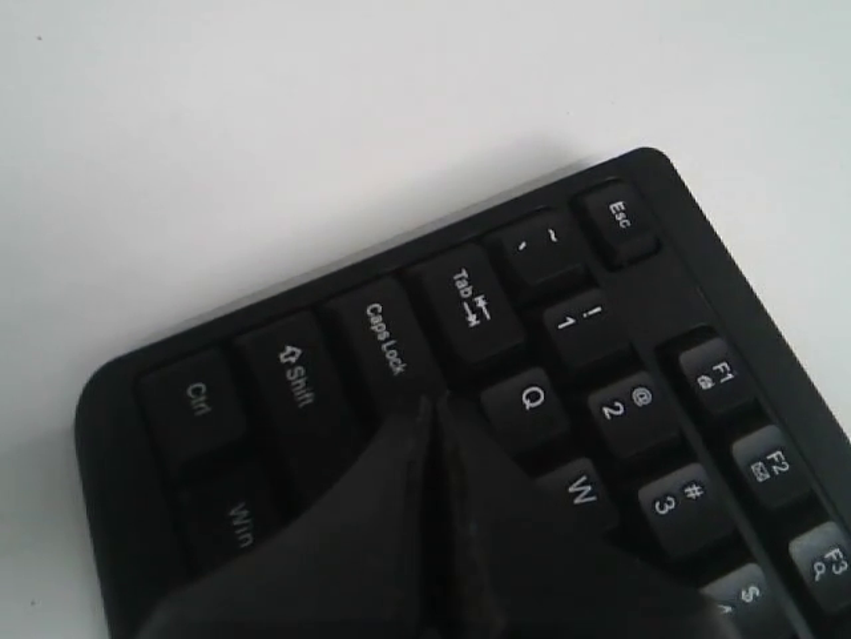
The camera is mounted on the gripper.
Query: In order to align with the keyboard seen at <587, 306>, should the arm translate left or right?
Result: right
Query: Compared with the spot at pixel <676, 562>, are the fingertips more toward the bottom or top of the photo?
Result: top
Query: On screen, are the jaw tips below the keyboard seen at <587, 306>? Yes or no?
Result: yes
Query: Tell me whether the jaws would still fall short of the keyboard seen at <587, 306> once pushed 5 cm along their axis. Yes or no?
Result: no
